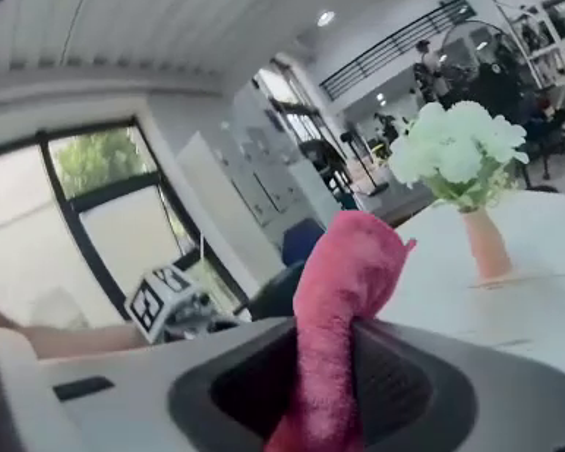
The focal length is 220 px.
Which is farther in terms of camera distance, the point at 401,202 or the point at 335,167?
the point at 335,167

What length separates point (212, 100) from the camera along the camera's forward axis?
2583 mm

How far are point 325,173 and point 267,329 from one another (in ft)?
11.298

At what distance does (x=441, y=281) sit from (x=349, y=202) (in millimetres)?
2845

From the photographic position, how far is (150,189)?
206.6cm

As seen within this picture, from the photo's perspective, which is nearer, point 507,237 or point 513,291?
point 513,291

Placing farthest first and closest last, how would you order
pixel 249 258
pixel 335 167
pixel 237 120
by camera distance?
pixel 335 167 > pixel 237 120 > pixel 249 258

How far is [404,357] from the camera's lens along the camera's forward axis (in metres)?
0.060

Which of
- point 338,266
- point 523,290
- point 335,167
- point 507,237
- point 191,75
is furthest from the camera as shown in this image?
point 335,167

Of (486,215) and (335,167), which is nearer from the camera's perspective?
(486,215)

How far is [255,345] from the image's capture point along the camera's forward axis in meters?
0.077

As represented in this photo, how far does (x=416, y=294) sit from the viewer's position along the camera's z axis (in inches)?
14.76

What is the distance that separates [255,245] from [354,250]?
1.758 metres

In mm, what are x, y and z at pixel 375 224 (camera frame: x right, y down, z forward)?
(51, 0, 114)

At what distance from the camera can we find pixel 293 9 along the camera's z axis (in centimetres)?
179.6

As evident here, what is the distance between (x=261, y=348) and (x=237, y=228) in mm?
1826

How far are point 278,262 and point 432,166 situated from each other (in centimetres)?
164.3

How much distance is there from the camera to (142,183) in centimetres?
193.9

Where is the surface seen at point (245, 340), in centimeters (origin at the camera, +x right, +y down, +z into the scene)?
(-1.5, 4.2, 7.9)

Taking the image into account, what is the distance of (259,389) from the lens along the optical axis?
76mm

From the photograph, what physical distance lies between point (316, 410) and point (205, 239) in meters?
2.182

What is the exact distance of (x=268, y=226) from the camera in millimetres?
1829

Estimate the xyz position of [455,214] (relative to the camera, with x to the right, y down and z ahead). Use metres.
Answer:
(0.475, -0.025, 0.493)
